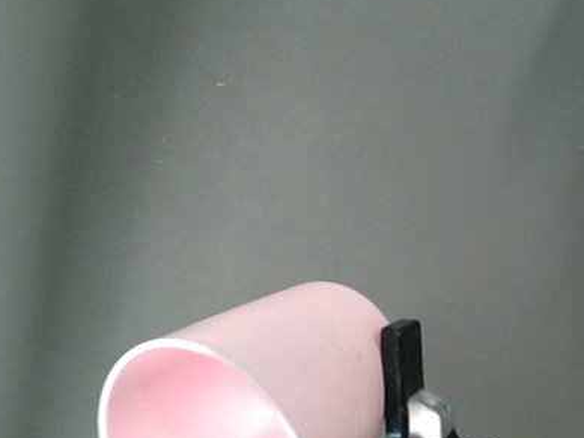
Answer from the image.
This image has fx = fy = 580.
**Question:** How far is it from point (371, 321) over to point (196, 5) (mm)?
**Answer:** Approximately 405 mm.

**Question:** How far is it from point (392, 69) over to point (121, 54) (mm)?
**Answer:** Approximately 253 mm.

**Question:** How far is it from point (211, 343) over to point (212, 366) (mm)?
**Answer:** Approximately 53 mm.

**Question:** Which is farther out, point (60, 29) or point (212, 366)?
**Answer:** Looks like point (60, 29).

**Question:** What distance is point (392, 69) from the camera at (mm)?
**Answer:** Looks like 519 mm.

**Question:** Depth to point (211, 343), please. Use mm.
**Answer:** Looks like 168 mm.

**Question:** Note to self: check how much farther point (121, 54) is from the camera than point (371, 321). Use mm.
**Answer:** Just about 345 mm.

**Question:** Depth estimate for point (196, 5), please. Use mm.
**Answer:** That's 547 mm.

